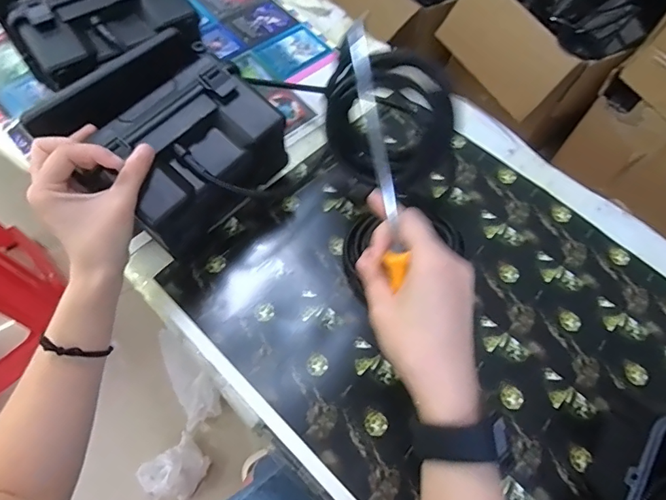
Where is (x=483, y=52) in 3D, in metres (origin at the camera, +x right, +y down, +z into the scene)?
(0.413, -0.542, 1.273)

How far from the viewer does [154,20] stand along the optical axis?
18.20 inches

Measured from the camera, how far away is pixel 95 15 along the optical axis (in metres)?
0.462

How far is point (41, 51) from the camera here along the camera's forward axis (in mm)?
441

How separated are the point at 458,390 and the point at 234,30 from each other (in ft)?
1.763

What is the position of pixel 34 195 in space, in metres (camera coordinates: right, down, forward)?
(-0.228, -0.042, 0.354)

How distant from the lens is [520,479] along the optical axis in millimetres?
388

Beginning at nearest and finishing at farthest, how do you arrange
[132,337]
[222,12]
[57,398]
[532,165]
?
1. [57,398]
2. [532,165]
3. [222,12]
4. [132,337]

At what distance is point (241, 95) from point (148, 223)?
5.76 inches

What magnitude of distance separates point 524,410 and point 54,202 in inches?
16.88

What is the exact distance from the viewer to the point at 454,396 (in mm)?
277

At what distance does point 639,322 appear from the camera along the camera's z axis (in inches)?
18.15

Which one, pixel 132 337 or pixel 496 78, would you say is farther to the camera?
pixel 496 78

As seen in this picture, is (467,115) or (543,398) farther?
(467,115)

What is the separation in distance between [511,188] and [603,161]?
0.883 meters

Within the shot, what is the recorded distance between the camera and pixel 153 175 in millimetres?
396

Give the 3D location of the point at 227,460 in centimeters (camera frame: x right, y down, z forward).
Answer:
(-23.0, 45.8, 101.1)

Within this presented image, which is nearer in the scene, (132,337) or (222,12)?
(222,12)

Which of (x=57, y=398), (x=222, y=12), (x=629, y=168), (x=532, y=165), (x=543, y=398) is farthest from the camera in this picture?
(x=629, y=168)

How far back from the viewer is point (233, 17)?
2.018 feet

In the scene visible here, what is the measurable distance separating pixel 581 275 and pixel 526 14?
3.221ft

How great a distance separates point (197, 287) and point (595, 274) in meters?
0.407

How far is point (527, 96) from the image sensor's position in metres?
1.215
